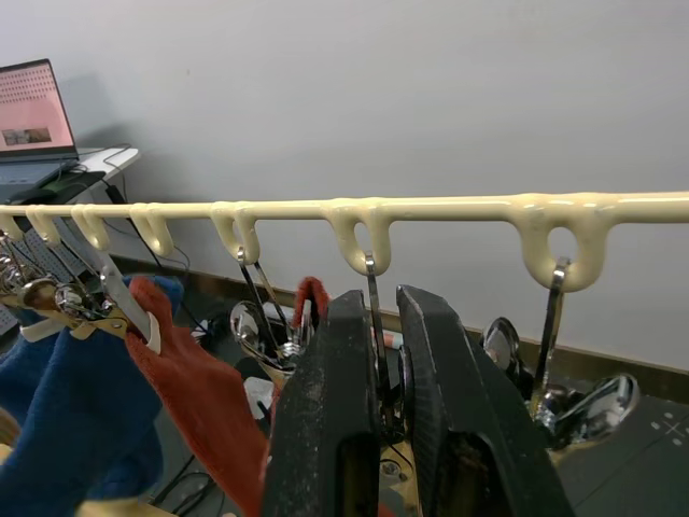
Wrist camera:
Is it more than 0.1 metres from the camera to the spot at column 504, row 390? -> no
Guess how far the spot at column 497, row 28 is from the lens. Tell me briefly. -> Depth: 0.664 metres.
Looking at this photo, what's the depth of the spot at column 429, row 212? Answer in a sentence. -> The depth is 0.104 metres.
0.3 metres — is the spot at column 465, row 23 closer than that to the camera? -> no
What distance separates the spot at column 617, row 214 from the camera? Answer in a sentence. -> It's about 0.086 metres away.
